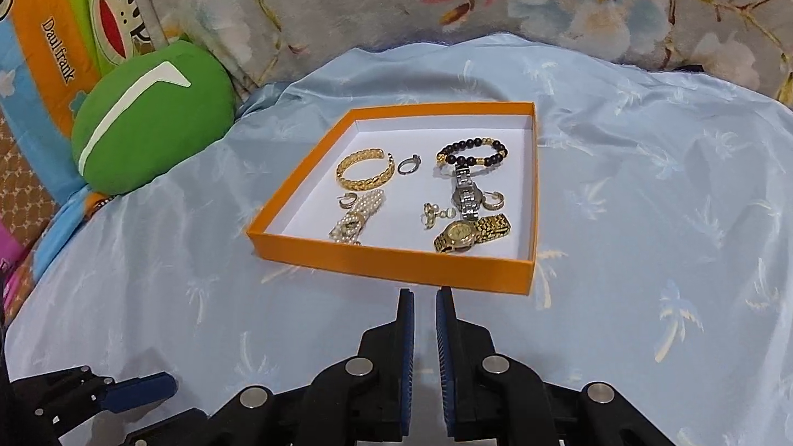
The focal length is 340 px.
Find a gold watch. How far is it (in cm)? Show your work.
Pixel: (462, 235)
Edge pixels: (435, 240), (510, 227)
Size in the image = sqrt((510 - 435)**2 + (240 - 227)**2) = 76 px
Actual size ~ 5.3 cm
Distance from the camera = focal length * actual size / size in the image = 340 * 5.3 / 76 = 23.7 cm
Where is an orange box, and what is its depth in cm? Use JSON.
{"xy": [382, 249], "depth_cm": 20.0}
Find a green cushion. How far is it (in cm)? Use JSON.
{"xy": [163, 106], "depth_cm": 42.7}
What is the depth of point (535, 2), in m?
0.35
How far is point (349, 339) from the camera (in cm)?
18.8
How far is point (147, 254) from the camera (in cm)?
27.7
